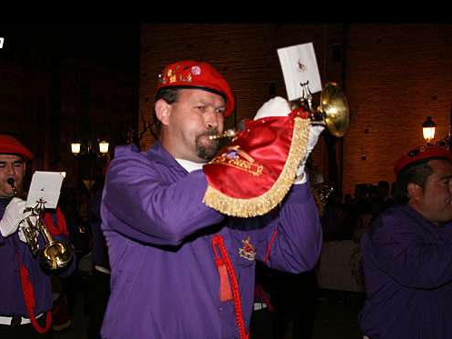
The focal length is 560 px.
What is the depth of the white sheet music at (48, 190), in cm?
383.8
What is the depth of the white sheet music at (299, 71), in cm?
176.9
